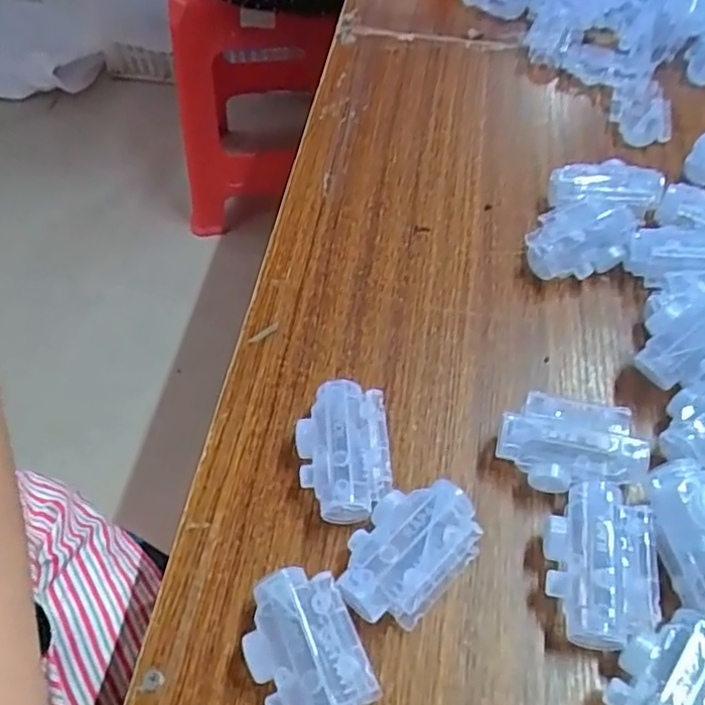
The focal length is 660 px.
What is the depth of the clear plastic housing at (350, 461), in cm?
32.8
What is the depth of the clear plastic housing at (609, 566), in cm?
29.6
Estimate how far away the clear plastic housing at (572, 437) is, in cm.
32.6
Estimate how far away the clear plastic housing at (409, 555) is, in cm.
30.0
